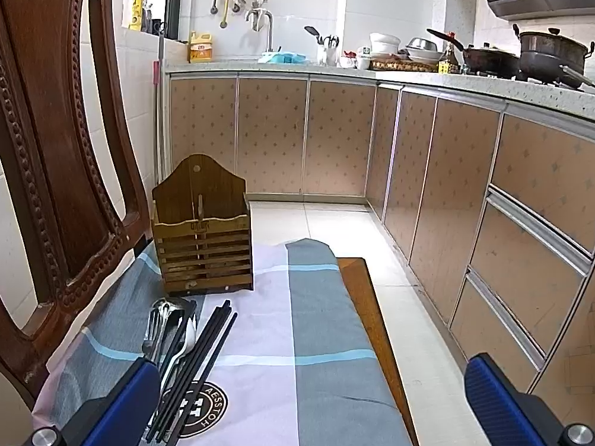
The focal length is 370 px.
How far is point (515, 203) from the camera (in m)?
0.756
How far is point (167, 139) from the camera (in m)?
1.762
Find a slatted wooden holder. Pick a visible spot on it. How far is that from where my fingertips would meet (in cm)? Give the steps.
Where the fingertips would meet: at (317, 359), depth ≈ 12.9 cm
Slatted wooden holder: at (201, 211), depth ≈ 48.8 cm
Ahead = object depth - fingertip depth = 48.8 - 12.9 = 35.9 cm
Right of the fingertips ≈ -15.7 cm
Down from the fingertips ≈ -10.2 cm
Straight-line distance = √(ahead² + right² + down²) = √(35.9² + (-15.7)² + (-10.2)²) = 40.5 cm
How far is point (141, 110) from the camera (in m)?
1.338
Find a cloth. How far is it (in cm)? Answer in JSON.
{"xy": [297, 423], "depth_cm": 34.0}
